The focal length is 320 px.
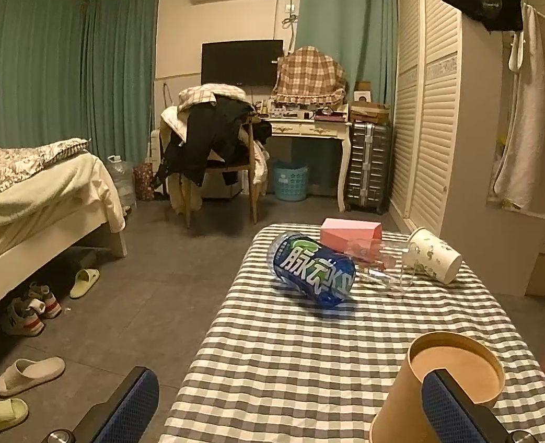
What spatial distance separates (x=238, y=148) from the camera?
199.1cm

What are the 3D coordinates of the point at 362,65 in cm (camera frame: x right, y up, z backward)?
(75.4, 141.3, -253.0)

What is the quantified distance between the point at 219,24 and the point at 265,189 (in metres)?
1.697

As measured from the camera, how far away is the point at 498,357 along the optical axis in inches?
10.87

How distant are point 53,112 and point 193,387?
3.561 metres

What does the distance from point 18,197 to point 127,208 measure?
159.7cm

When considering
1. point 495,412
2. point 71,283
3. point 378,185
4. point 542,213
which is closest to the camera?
point 495,412

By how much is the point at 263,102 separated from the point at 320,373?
2651 millimetres

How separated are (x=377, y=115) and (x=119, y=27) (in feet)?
9.412

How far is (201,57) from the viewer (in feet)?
8.887

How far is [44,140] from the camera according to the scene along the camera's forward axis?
2624 millimetres

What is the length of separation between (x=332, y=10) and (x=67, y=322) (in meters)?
2.984

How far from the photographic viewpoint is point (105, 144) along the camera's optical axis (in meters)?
3.251

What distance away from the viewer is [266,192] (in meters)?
2.908

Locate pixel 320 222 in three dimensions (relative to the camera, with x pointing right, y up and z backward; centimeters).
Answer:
(33.6, -0.6, -225.1)

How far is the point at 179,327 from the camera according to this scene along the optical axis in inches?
44.90

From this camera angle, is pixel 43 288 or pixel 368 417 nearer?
pixel 368 417

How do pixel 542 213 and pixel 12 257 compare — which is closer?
pixel 12 257

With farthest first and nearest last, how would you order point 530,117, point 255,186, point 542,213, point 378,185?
point 378,185, point 255,186, point 542,213, point 530,117

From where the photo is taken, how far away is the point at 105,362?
92.7 cm

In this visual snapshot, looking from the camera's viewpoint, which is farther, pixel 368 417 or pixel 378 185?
pixel 378 185

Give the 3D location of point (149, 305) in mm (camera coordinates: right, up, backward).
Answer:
(-529, -343, -1271)

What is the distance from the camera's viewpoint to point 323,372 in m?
0.282
